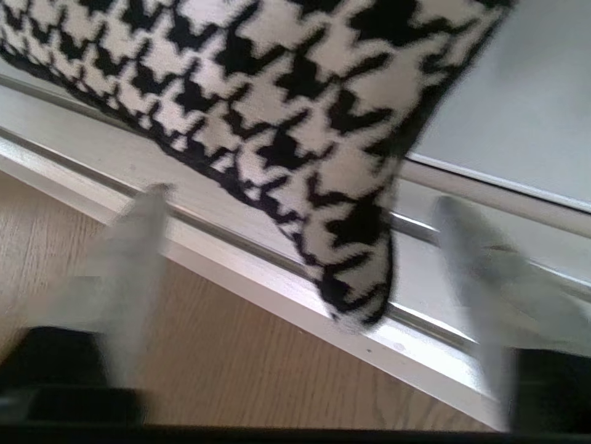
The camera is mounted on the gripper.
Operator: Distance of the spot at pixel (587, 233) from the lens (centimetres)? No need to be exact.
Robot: 16 cm.
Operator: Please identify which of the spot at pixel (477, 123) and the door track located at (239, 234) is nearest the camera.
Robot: The spot at pixel (477, 123).
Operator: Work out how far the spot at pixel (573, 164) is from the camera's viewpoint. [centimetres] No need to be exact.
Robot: 16 cm.
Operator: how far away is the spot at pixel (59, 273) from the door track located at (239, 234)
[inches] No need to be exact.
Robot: 10 in.
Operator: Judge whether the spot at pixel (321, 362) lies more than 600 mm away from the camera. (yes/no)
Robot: No.
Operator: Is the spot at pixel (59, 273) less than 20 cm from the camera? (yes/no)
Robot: No.
